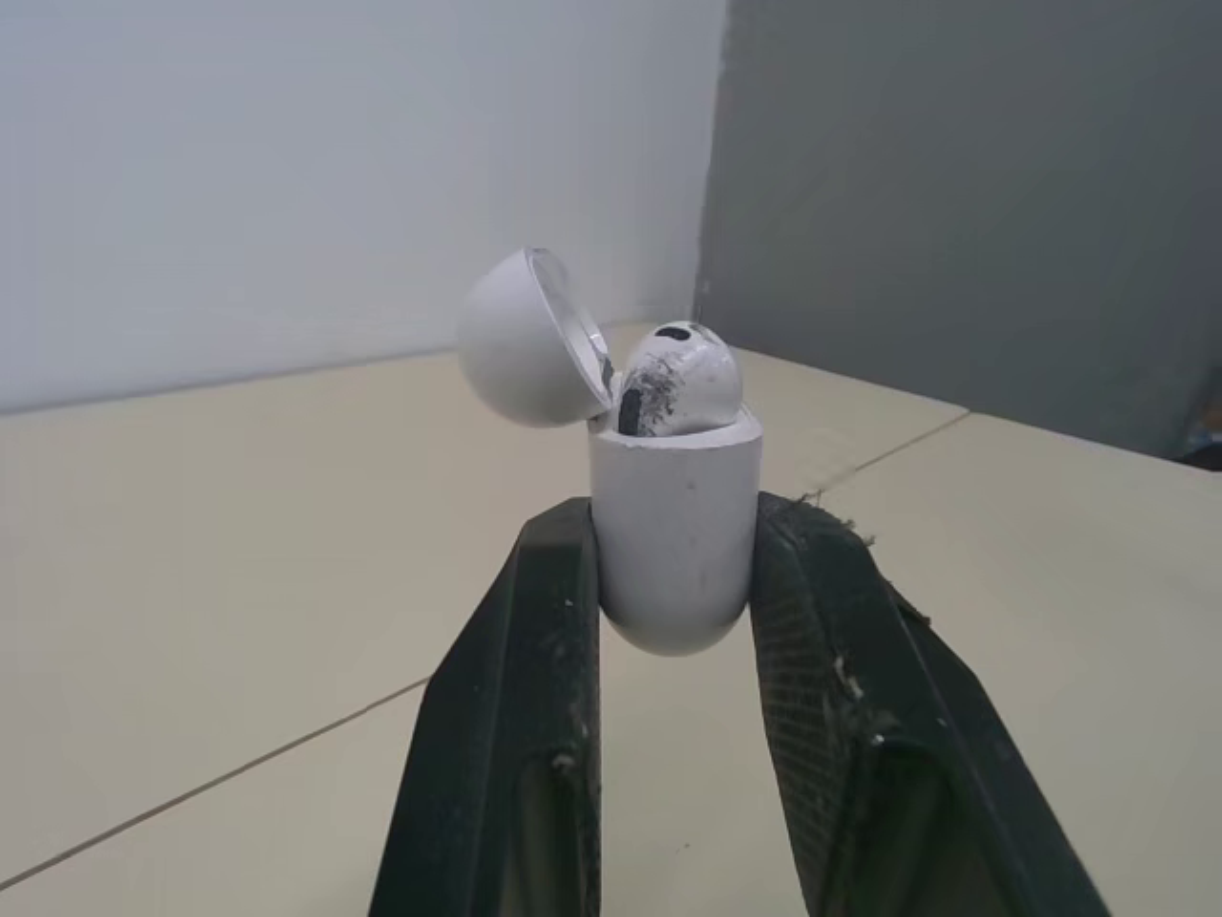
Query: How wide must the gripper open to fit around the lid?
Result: 16 millimetres
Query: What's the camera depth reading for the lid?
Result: 79 millimetres
